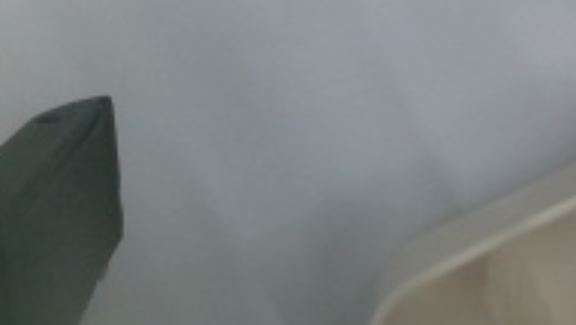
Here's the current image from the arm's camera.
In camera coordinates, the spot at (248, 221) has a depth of 23.3 cm.
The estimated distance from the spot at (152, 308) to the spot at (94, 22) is 10.4 cm.
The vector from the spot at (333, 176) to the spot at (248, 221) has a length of 3.4 cm.
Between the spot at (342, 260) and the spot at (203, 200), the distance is 5.3 cm.
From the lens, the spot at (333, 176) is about 22.7 cm away.
